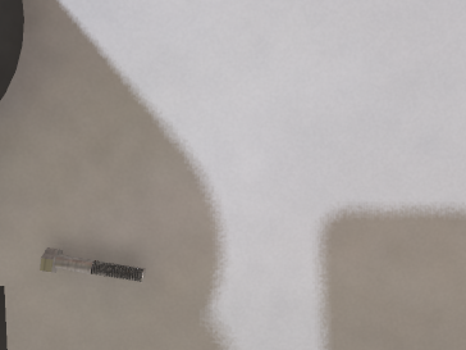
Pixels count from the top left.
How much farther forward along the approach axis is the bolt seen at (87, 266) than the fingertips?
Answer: 1.3 cm.
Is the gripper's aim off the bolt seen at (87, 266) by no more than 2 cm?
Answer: No.
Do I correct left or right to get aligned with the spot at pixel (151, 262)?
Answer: Left.
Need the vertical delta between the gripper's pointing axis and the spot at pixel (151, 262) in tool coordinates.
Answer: 0.5 cm up.
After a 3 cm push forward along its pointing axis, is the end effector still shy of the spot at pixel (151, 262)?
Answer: No.
